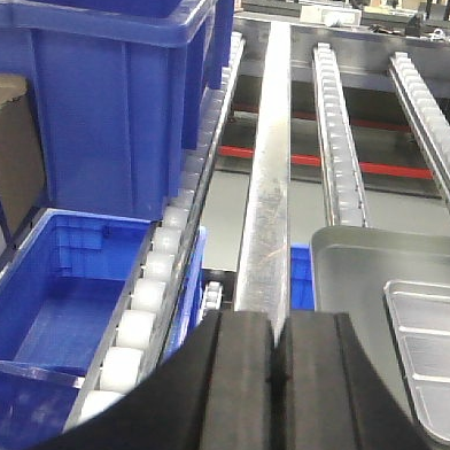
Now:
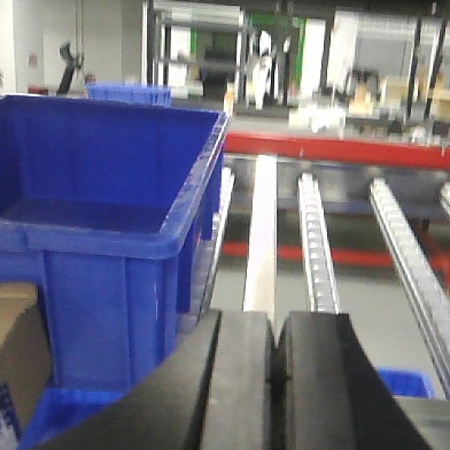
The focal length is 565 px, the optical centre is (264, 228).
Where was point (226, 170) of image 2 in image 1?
[236, 34]
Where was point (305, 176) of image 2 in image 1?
[322, 44]
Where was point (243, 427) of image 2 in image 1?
moved
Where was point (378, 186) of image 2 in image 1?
[400, 58]
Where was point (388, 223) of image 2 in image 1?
[410, 91]
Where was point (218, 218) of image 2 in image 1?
[227, 73]
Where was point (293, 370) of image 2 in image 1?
on the gripper
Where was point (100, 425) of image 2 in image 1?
on the gripper
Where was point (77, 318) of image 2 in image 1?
[72, 121]
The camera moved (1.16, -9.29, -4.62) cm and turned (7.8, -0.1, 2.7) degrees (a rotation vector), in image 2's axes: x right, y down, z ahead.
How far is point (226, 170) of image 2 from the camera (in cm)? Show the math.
Match in image 1: (236, 34)
Lens distortion: small
With the camera's turn undone = (236, 34) rotated by (-7.8, 0.1, -2.7) degrees = (231, 118)
Parallax in y = 118 - 170 = -52 px
Pixels from centre = 118 - 228 = -110 px
Depth = (focal length × move down - pixels from centre × move ahead) / parallax = (565 × (-9.29) - (-110) × (-4.62)) / (-52) = (-5248.85 - 508.2) / (-52) = -5757.05 / (-52) = 110.7 cm
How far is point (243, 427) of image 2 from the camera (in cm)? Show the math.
Match in image 1: it moved, so can't triangulate
Depth by eye ≈ 8.6 cm
